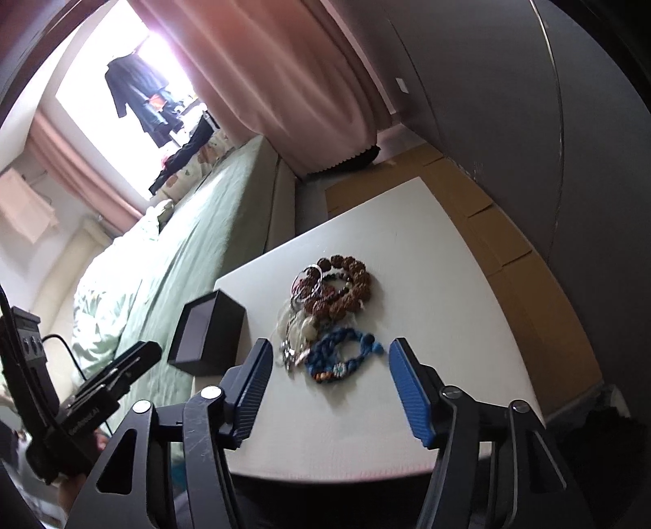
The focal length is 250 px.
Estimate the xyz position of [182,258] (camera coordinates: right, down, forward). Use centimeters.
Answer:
(-48.6, -7.2, 72.9)

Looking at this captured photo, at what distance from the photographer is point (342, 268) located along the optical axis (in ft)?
1.036

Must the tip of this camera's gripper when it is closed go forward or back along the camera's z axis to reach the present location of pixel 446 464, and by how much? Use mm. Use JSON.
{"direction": "back", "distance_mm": 83}

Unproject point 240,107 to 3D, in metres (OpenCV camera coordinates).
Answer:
(-0.530, -1.025, 1.160)

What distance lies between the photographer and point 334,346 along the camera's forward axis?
0.249 metres

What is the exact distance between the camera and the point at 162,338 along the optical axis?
49.1 centimetres

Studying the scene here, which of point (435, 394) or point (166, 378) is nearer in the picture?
point (435, 394)

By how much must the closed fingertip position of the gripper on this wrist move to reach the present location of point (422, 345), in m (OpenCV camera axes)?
(0.083, 0.023, 0.081)

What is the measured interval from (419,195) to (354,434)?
30.2cm

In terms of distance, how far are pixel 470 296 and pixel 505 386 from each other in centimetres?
9.1

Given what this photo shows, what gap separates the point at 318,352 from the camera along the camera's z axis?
251 mm

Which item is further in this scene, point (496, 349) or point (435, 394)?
point (496, 349)

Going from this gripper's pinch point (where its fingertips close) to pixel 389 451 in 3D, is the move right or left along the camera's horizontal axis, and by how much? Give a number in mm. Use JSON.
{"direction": "right", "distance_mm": 49}

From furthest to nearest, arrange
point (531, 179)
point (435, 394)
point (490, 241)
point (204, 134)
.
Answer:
point (204, 134) > point (490, 241) > point (531, 179) > point (435, 394)

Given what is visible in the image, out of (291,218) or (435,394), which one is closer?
(435,394)

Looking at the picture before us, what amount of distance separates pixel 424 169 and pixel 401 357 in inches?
46.43

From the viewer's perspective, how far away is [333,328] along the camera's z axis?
0.273 metres

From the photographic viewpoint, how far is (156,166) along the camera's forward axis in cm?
172.9

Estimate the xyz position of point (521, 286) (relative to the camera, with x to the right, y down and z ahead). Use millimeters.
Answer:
(536, 17, 550)

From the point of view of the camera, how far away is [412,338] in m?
0.220

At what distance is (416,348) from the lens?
213 millimetres

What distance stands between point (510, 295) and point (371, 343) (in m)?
0.560

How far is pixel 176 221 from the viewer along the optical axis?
121.5 centimetres

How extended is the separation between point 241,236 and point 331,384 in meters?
0.567

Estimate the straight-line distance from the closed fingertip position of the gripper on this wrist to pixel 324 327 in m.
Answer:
0.149

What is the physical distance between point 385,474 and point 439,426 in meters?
0.143

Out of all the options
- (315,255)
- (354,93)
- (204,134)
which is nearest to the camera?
(315,255)
